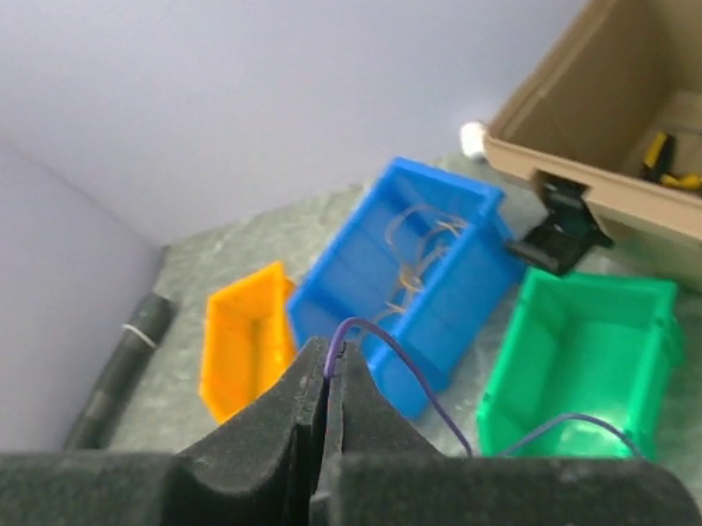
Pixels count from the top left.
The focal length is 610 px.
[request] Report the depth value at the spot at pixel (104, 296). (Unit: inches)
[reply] 39.6 inches
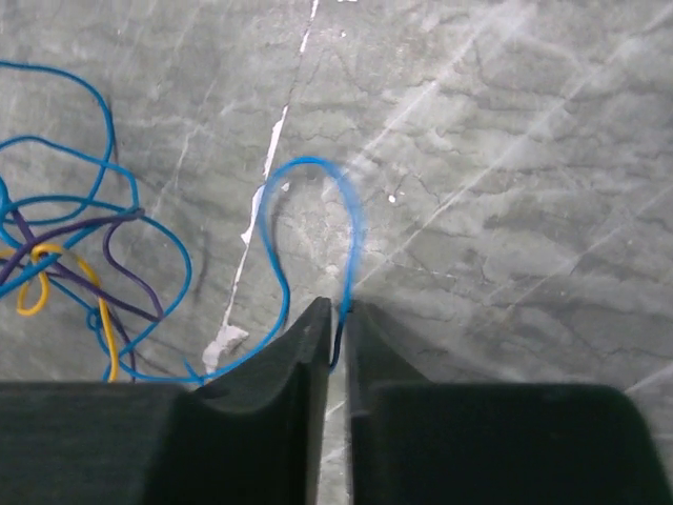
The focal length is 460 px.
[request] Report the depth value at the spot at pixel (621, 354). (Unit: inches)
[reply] 5.0 inches
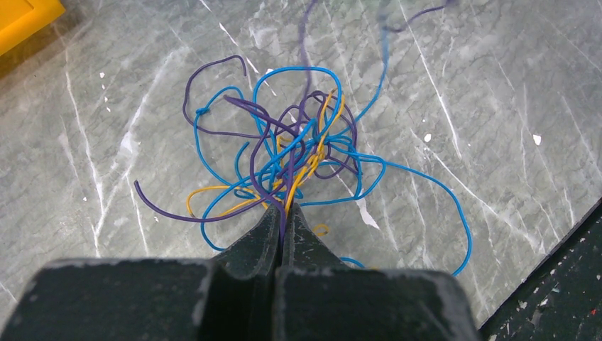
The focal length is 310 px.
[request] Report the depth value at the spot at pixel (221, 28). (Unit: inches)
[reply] 10.0 inches
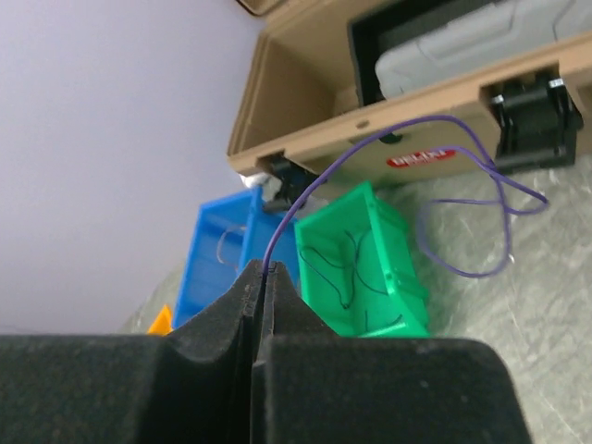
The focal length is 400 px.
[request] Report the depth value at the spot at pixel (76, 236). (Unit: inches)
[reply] 30.4 inches
